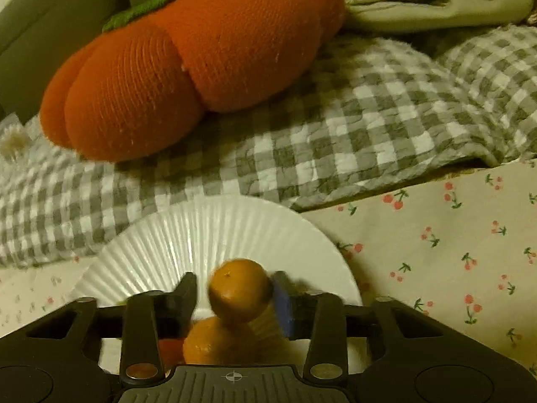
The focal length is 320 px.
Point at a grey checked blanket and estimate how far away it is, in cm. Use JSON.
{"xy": [380, 112], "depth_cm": 22.3}
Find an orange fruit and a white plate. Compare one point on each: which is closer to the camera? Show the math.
Orange fruit: at (240, 288), depth ≈ 12.0 cm
White plate: at (197, 234), depth ≈ 22.2 cm
Depths: 12.0 < 22.2
Answer: orange fruit
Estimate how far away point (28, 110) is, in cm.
79.1
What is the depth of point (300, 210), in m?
0.23
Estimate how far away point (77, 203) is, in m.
0.30
